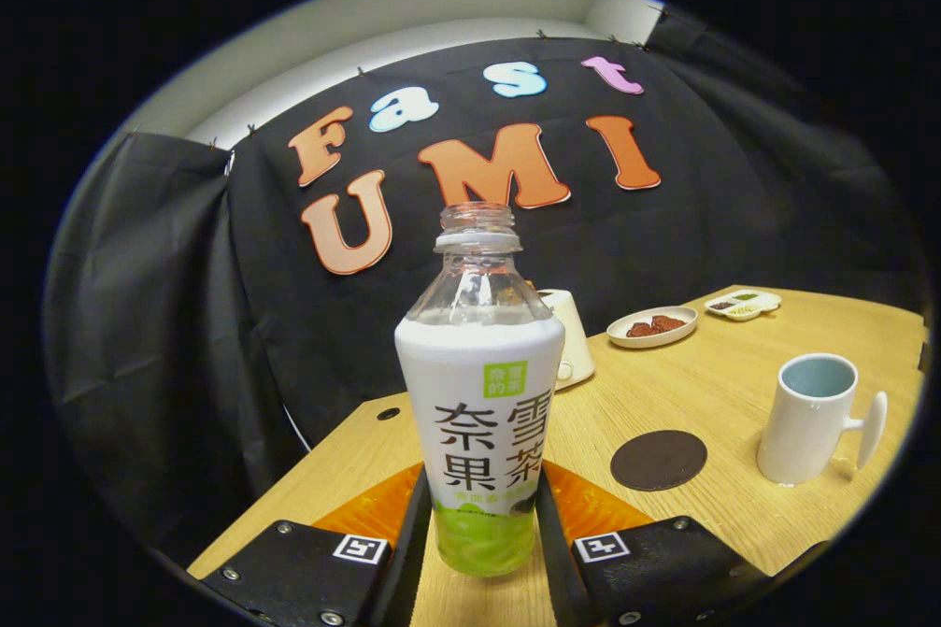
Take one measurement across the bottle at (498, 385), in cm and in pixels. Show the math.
Real size ≈ 4.8 cm
Opposite edges: (411, 404), (556, 373)
Size in the image = √((556 − 411)² + (404 − 373)²) = 148 px
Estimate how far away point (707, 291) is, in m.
0.651
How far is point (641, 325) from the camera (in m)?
0.568
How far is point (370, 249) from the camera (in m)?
0.691
